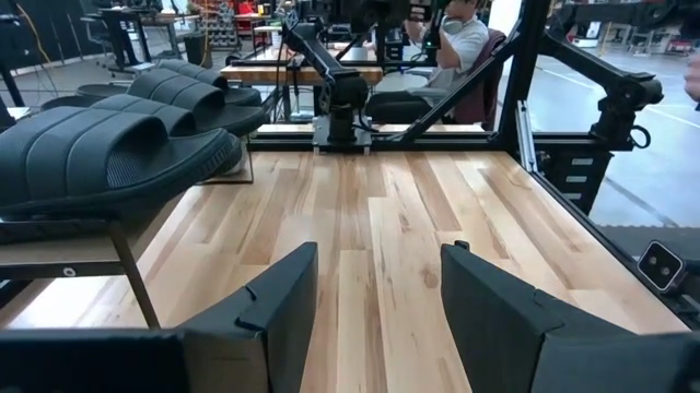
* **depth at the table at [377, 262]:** 0.465 m
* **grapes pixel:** not visible
